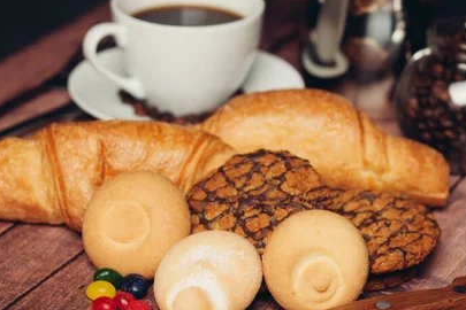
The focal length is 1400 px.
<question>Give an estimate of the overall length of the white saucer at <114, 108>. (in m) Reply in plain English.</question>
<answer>0.140 meters, roughly.</answer>
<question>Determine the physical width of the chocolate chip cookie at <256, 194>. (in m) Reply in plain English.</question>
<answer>Something like 0.068 meters.</answer>
